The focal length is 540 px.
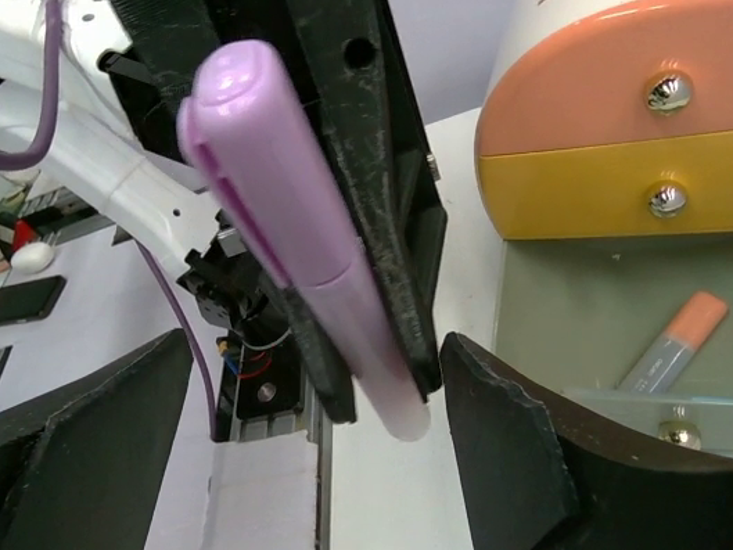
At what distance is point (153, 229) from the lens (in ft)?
1.422

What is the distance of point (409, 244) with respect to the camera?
16.7 centimetres

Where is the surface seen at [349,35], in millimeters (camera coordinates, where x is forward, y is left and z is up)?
(129, 4, 57)

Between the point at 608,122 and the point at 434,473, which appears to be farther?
the point at 434,473

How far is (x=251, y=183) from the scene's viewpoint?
0.084 metres

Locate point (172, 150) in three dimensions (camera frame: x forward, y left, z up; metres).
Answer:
(0.287, 0.105, 0.067)

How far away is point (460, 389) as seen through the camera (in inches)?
4.90

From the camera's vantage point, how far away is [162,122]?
10.75 inches

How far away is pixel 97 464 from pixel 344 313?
0.174 ft

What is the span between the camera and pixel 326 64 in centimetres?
13.0

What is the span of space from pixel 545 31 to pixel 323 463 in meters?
0.358

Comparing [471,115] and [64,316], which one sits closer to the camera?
[471,115]

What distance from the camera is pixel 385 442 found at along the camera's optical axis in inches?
17.70

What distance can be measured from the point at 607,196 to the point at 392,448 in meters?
0.250

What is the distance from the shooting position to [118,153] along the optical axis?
0.423m

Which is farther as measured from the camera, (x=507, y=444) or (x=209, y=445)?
(x=209, y=445)

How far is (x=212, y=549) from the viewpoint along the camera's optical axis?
0.443m

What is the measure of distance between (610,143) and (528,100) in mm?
55

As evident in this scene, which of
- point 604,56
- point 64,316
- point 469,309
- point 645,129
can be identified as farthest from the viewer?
point 64,316

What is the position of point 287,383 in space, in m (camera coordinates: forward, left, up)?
(0.518, 0.076, -0.104)

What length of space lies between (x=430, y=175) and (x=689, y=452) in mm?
120

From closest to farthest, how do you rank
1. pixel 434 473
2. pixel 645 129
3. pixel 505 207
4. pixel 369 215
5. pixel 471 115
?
pixel 369 215 → pixel 645 129 → pixel 505 207 → pixel 434 473 → pixel 471 115

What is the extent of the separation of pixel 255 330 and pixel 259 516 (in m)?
0.168
